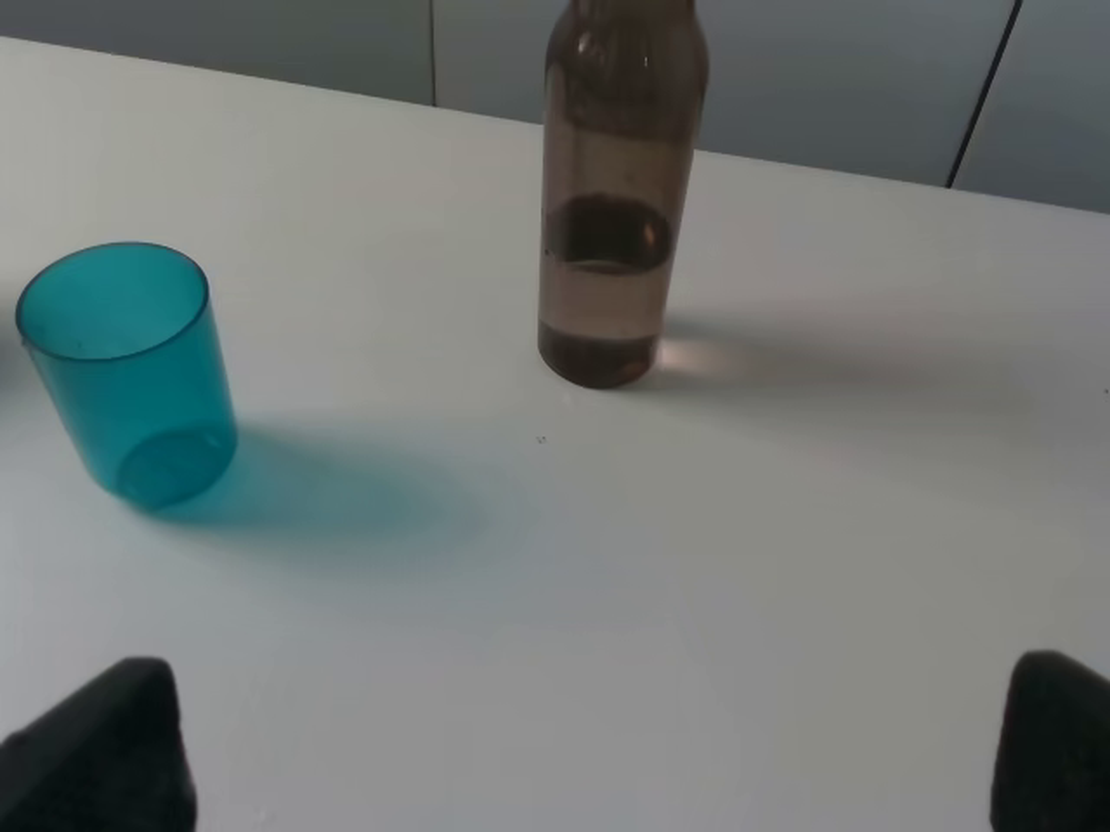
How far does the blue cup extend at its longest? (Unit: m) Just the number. 0.109
